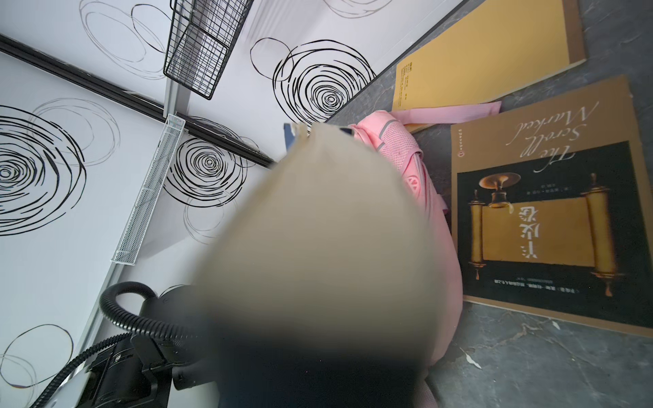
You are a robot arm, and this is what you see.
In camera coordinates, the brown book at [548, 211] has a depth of 22.0 centimeters.
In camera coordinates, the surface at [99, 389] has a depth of 24.4 centimeters.
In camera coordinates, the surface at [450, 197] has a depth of 31.6 centimeters.
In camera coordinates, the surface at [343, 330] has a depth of 11.5 centimeters.
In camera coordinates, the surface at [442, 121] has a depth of 35.9 centimeters.
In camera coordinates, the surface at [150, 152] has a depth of 77.2 centimeters.
